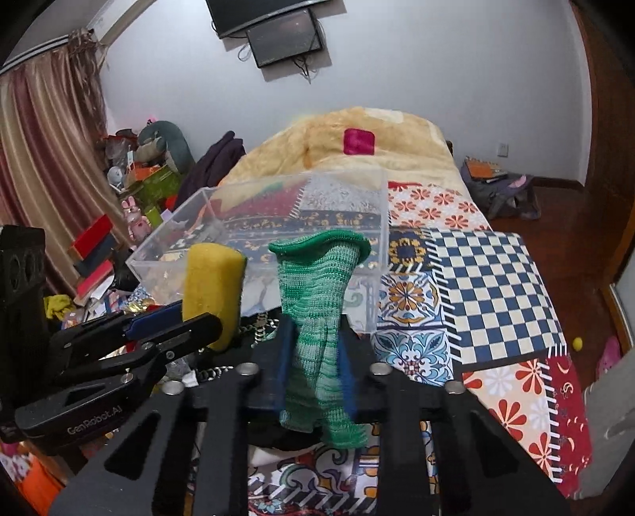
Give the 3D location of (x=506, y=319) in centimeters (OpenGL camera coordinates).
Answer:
(16.8, -4.8, -15.6)

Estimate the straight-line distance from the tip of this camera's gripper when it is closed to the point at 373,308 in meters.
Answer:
0.052

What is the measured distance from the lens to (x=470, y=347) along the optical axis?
0.498 feet

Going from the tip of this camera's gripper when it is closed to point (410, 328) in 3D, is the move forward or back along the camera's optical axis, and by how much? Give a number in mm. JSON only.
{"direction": "forward", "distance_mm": 50}

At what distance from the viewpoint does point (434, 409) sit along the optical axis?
0.060 metres

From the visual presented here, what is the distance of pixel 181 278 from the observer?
0.197 m

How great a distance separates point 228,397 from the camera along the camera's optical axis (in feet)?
0.202

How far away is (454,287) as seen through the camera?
196 millimetres

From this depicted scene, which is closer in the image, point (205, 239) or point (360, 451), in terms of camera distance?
point (360, 451)

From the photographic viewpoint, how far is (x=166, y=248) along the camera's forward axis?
25.8 centimetres

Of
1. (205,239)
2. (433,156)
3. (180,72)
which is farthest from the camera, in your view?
(180,72)

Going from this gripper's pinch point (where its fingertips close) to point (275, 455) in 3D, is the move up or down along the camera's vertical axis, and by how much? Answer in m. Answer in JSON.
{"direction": "down", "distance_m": 0.076}

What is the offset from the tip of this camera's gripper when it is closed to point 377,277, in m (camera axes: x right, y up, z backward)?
(0.037, 0.028, -0.009)

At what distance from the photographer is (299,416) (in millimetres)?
98

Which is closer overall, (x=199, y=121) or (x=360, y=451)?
(x=360, y=451)

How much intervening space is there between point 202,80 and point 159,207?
0.903 m

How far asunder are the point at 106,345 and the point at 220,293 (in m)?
0.100

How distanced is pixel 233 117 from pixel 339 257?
165.2 centimetres

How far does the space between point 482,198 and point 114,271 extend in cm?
164.1

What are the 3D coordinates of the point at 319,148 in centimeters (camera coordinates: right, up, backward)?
(2.5, 31.1, -61.7)

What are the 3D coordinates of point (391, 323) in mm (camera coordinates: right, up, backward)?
(65, -48, -185)

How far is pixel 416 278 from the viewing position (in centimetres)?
21.6

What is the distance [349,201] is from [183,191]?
0.787 m

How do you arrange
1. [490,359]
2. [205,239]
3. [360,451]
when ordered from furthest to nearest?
1. [205,239]
2. [490,359]
3. [360,451]

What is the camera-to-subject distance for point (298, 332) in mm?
110

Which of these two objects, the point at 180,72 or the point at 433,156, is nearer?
the point at 433,156

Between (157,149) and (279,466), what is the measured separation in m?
1.899
